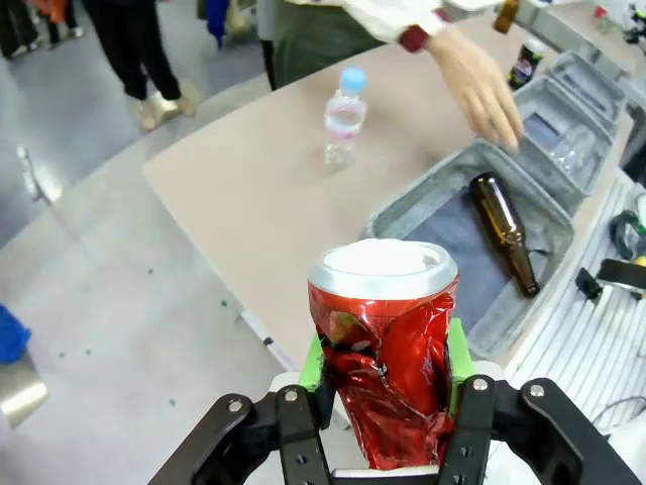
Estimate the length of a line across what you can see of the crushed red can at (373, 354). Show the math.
True size ~ 4.1 cm
Edges: (324, 354), (447, 354)
Size in the image = 447 - 324 = 123 px
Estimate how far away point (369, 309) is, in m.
0.105
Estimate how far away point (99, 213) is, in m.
1.528
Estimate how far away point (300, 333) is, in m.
0.443
